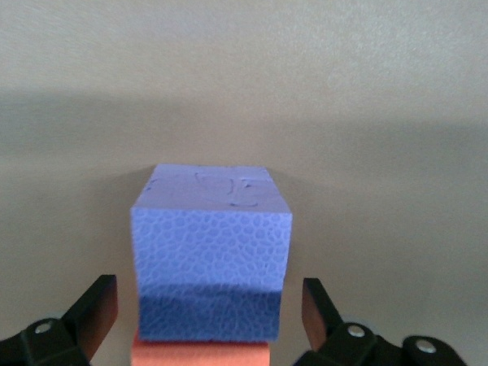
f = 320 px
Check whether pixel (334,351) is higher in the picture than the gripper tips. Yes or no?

No.

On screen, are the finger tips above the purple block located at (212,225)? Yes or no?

No.

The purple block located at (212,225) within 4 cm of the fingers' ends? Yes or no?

No.

